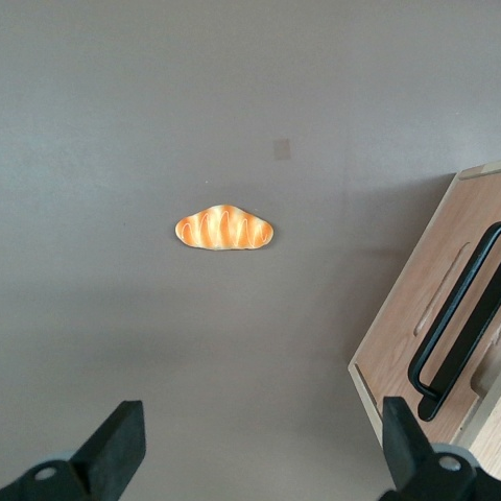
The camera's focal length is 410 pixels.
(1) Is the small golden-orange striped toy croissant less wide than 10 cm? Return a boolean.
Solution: true
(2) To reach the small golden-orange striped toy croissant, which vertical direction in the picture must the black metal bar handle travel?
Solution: up
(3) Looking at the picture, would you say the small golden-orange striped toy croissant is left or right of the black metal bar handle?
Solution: left
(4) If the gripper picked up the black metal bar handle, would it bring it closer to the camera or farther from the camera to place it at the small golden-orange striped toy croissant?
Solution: farther
